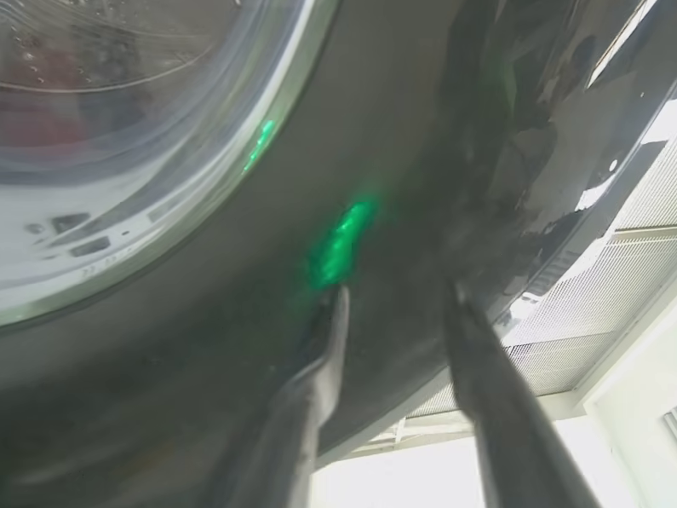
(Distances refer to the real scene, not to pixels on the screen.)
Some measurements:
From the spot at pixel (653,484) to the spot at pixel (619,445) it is 24 centimeters.
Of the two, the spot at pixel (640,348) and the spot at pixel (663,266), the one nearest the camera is the spot at pixel (663,266).
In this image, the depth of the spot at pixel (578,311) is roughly 195 centimeters.
